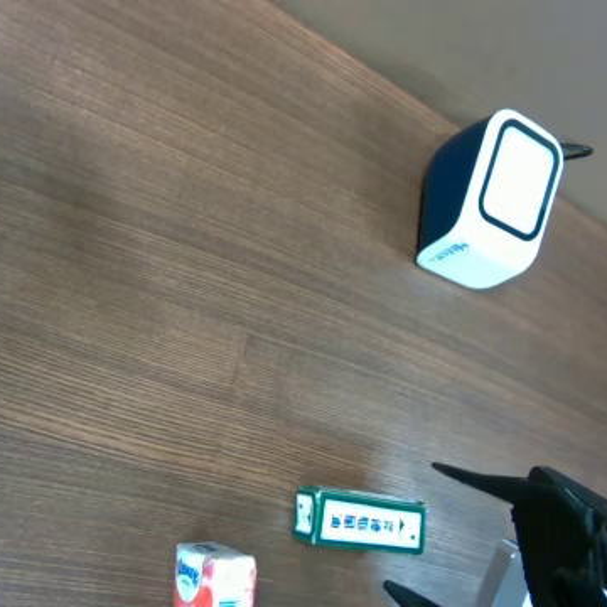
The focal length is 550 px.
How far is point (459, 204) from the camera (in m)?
0.421
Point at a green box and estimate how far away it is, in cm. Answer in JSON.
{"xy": [349, 520], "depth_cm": 34.9}
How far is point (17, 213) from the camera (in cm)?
32.1
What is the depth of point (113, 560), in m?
0.302
